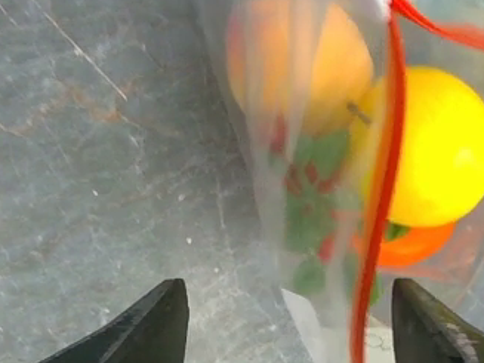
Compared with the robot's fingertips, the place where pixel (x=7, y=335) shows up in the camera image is lower.
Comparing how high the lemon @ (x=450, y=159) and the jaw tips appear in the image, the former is higher.
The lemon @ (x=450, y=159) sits 146 millimetres from the gripper's fingertips.
